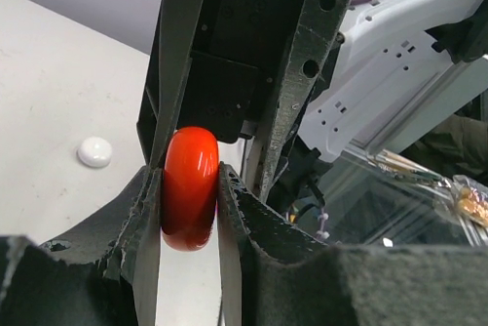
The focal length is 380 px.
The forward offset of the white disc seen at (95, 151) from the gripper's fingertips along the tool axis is 237 mm.
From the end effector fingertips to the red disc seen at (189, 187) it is 19 mm.
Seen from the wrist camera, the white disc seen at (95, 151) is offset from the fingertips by 136 mm left.
